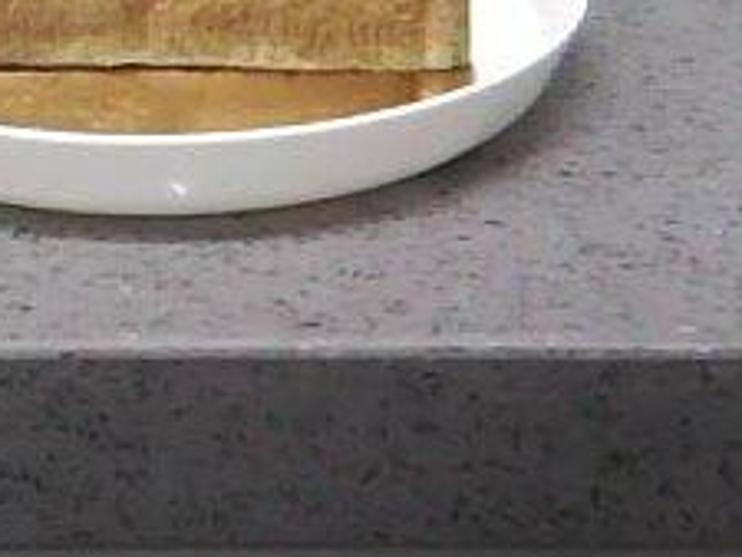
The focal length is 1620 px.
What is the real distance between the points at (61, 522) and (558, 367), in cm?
8.6
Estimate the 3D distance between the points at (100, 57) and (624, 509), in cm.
12.3
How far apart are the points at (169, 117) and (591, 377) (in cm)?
9.5
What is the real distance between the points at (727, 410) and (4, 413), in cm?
11.7
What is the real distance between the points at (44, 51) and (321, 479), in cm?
9.5
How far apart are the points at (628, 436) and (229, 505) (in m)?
0.067
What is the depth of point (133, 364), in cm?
26.1
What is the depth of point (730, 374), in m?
0.260
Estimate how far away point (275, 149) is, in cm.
28.2
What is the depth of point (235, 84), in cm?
30.6
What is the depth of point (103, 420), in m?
0.263
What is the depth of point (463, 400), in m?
0.262
